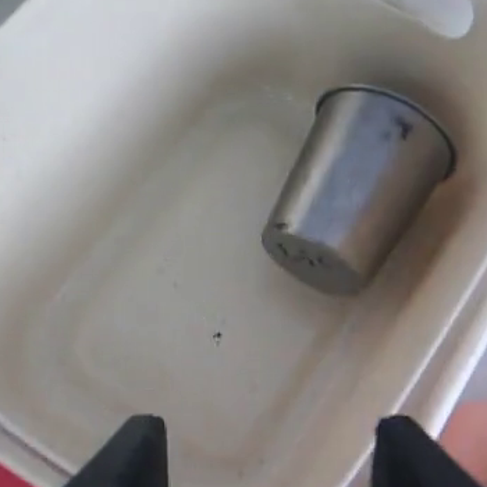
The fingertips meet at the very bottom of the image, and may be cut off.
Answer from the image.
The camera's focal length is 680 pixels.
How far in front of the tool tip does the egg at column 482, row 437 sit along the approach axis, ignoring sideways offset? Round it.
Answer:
About 15 centimetres.
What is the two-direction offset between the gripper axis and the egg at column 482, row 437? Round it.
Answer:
9 centimetres right, 10 centimetres down.
